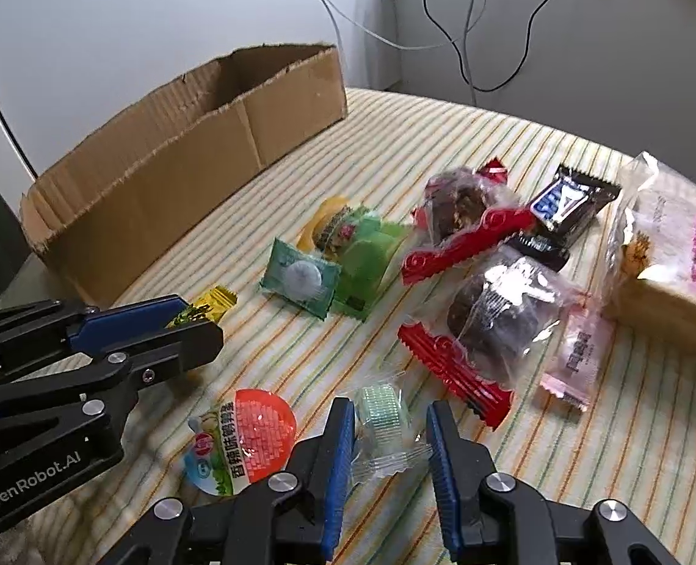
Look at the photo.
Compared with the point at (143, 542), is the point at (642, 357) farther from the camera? yes
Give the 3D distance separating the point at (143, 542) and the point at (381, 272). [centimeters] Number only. 13.6
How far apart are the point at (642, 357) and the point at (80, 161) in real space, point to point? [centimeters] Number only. 43.3
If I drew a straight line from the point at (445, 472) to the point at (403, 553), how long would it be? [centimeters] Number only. 4.7
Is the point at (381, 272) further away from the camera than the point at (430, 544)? yes
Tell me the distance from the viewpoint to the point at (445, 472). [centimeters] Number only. 7.9
